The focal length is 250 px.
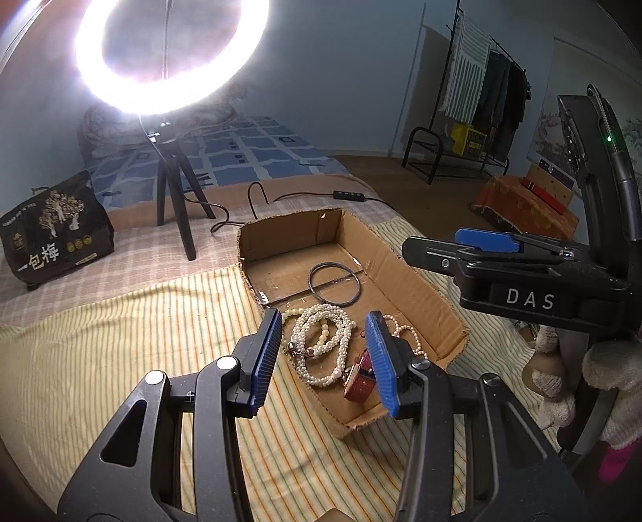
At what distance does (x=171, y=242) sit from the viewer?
13.74 inches

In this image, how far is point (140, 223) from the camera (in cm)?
37.2

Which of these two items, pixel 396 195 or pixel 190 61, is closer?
pixel 190 61

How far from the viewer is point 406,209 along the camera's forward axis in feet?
4.233

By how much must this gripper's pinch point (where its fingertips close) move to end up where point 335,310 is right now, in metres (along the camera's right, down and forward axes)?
(0.016, 0.029, 0.147)

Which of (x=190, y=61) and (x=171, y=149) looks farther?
(x=171, y=149)

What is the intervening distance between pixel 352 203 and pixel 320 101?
1.358m

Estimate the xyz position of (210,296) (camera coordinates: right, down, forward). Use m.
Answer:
(-0.137, 0.053, 0.281)

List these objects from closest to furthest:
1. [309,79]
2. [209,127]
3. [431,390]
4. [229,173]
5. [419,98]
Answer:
[431,390] → [229,173] → [209,127] → [309,79] → [419,98]

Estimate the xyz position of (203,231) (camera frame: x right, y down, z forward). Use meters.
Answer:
(-0.200, -0.038, 0.384)

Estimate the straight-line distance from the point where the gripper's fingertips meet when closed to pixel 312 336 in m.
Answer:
0.143

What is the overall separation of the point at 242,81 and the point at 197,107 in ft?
0.722

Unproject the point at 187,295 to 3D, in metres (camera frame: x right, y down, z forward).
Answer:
(-0.168, 0.052, 0.273)

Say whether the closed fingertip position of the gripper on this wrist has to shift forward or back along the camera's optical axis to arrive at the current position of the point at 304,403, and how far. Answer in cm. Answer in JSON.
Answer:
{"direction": "forward", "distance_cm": 7.4}

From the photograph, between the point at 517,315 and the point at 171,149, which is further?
the point at 171,149

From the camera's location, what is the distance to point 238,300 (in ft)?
0.938

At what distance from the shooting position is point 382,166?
5.862 ft

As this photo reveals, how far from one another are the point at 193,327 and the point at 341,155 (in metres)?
1.825

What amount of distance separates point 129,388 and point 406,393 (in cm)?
26.6

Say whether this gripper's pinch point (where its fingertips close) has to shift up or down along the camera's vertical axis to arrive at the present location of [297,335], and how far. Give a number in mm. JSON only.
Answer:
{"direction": "down", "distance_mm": 50}

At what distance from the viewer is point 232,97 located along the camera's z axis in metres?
0.844

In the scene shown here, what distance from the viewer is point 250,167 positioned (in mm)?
648

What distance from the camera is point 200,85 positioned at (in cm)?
23.7

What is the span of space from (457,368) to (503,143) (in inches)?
99.45

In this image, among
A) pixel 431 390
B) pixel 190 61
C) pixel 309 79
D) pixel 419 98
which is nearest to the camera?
pixel 431 390

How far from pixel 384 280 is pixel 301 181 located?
1.161ft

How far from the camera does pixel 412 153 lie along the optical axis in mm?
2052
